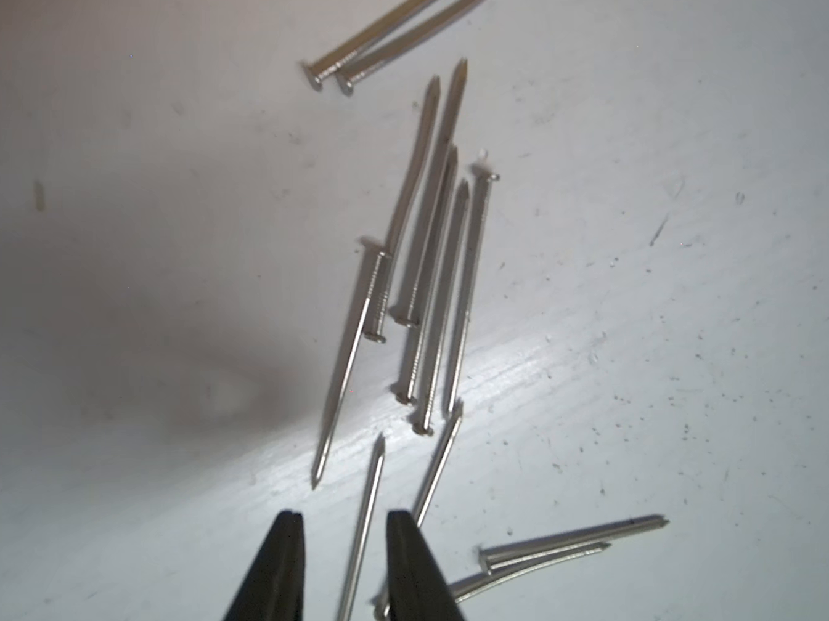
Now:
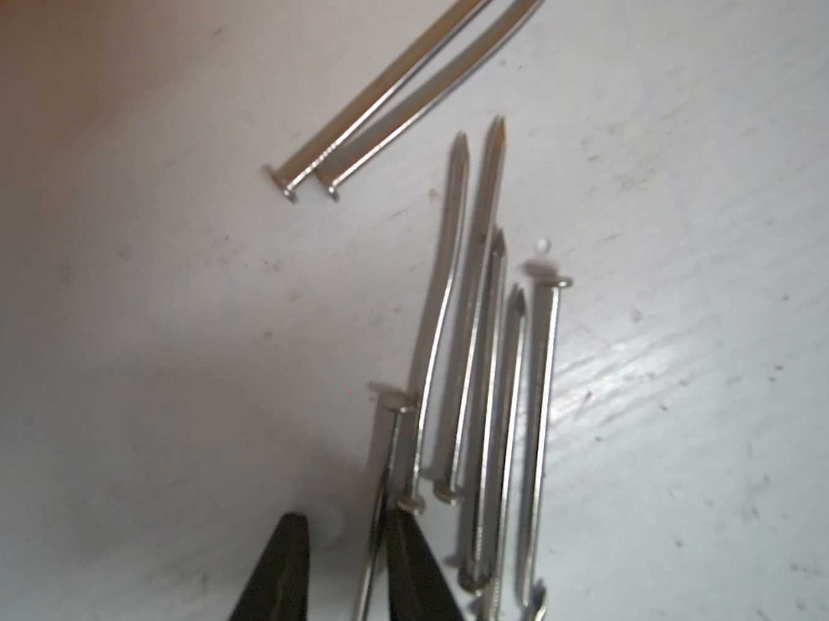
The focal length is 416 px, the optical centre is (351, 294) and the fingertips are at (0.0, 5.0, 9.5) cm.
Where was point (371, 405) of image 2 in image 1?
[357, 255]
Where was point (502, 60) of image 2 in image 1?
[468, 21]
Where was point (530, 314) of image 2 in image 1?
[471, 201]
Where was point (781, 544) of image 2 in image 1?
[609, 381]
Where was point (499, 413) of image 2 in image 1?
[445, 269]
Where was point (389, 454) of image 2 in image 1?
[367, 292]
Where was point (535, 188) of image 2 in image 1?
[481, 114]
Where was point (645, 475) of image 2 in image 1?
[532, 325]
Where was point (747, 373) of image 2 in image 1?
[597, 260]
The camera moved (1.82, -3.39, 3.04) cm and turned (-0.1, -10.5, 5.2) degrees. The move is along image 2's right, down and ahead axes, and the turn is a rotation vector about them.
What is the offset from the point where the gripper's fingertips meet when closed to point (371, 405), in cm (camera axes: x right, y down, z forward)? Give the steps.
Match in image 1: (357, 255)
Lens distortion: small
Without the rotation = (357, 255) rotated by (0.1, 10.5, -5.2) degrees = (431, 250)
Parallax in y = 250 - 405 = -155 px
Pixels from centre = 250 - 294 = -44 px
Depth = (focal length * move down - pixels from centre * move ahead) / parallax = (416 * (-3.39) - (-44) * 3.04) / (-155) = (-1410.24 - (-133.76)) / (-155) = -1276.48 / (-155) = 8.2 cm
Right of the camera = (x - centre x) * depth / focal length = (371 - 351) * 8.2 / 416 = 0.4 cm
Down from the camera = (y - centre y) * depth / focal length = (405 - 294) * 8.2 / 416 = 2.2 cm
From the fingertips = (right, down, depth) - fingertips = (0.4, 2.2, 8.2) - (0.0, 5.0, 9.5) = (0.4, -2.8, -1.3) cm
Would closing now pinch that exact spot? no
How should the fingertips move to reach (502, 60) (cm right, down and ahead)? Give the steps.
Match in image 1: (468, 21)
Lens distortion: small, but non-square pixels can throw off triangulation
Depth by eye ~ 7.7 cm
Right of the camera ~ 2.8 cm
Down from the camera ~ -4.1 cm
From the fingertips = (right, down, depth) - fingertips = (2.8, -4.1, 7.7) - (0.0, 5.0, 9.5) = (2.8, -9.1, -1.8) cm
Would closing now pinch that exact spot? no
